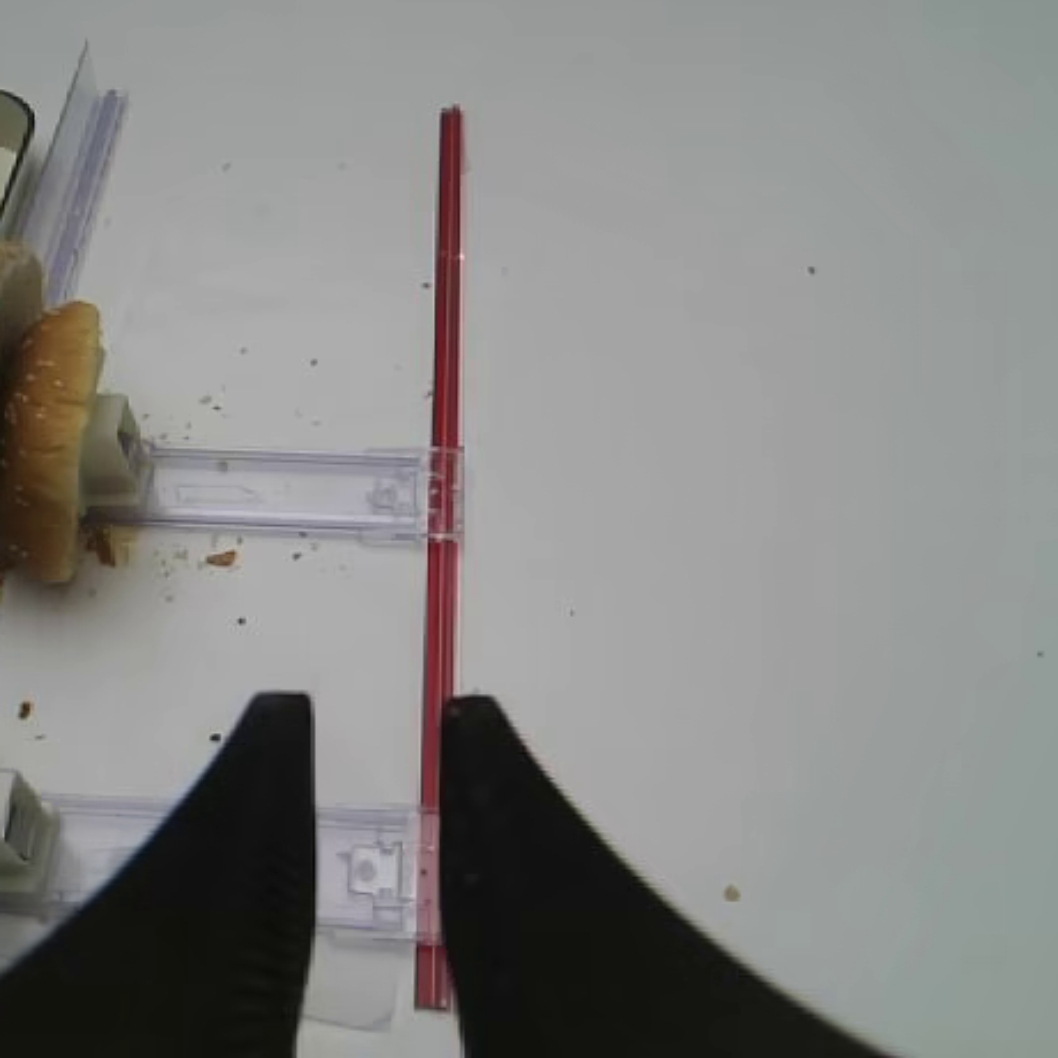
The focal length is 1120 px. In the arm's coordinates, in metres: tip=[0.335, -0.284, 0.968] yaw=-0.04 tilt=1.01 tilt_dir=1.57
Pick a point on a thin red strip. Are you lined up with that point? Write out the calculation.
Thin red strip: pixel (431, 971)
Where the gripper would land if lowered vertically: below the image
Offset right in the image ~ 0.005 m
Offset up in the image ~ 0.028 m
Image right, in the arm's axes = (cos(yaw), sin(yaw)) = (cos(-0.04), sin(-0.04)) = (0.999, -0.040)
Image up, in the arm's axes = (-sin(yaw), cos(yaw)) = (0.040, 0.999)
Move = offset right * image right + offset up * image up = 0.005 * (0.999, -0.040) + 0.028 * (0.040, 0.999) = (0.006, 0.028) m
Goal = tip + move = (0.335, -0.284) + (0.006, 0.028) = (0.341, -0.256) m
Length of the move = sqrt(0.006**2 + 0.028**2) = 0.029 m
Lined up (within 0.02 m)? 0.029 >= 0.02, so no
